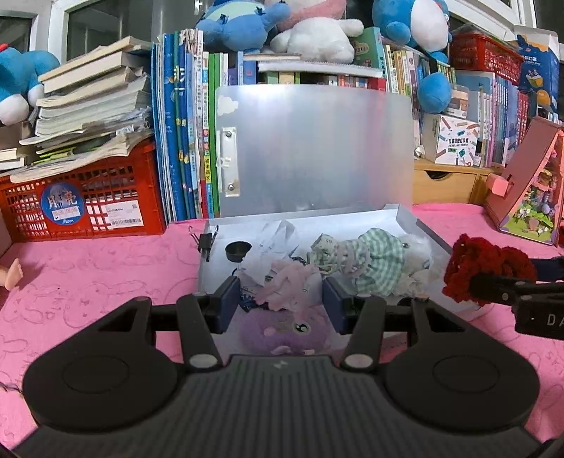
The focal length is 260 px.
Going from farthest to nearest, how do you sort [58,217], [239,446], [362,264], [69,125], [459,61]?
[459,61], [58,217], [69,125], [362,264], [239,446]

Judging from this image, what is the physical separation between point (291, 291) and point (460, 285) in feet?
0.44

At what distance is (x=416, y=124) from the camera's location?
45.9cm

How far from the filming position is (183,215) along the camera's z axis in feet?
1.32

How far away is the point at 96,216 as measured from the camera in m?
0.35

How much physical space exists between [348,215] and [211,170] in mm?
213

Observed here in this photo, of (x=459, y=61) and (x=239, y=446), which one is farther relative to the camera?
(x=459, y=61)

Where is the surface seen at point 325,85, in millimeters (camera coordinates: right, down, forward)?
(66, -204, 355)

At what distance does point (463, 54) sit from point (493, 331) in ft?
2.02

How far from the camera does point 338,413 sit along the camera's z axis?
42 mm

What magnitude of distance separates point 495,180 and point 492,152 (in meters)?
0.14

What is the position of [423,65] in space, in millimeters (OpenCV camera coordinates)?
(284, -315, 404)

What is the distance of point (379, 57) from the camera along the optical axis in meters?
0.37

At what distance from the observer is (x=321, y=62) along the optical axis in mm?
354

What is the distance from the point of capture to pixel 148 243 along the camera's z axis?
35.0 cm

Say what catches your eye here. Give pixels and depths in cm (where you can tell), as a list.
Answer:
- purple plush [286, 331]: 18.5 cm
- red crate [81, 204]: 33.7 cm
- green checked scrunchie [374, 257]: 25.0 cm
- black cap [238, 251]
- binder clip [206, 241]: 30.1 cm
- translucent plastic box [405, 218]: 38.0 cm

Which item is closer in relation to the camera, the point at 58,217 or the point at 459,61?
the point at 58,217

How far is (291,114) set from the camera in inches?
14.24
